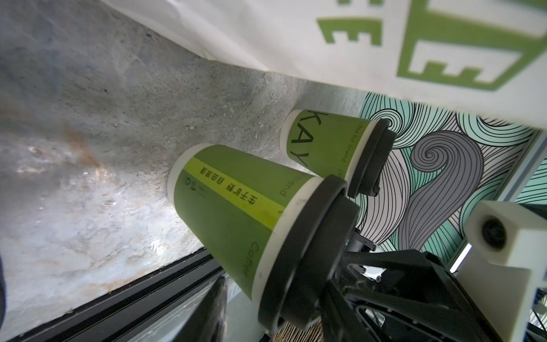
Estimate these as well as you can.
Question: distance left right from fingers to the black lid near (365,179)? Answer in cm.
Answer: 10.2 cm to the right, more or less.

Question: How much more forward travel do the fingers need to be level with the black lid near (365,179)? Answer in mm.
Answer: Around 117 mm to go.

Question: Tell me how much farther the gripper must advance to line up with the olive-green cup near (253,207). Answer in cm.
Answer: 1.9 cm ahead.

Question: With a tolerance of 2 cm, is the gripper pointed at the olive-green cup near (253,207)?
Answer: No

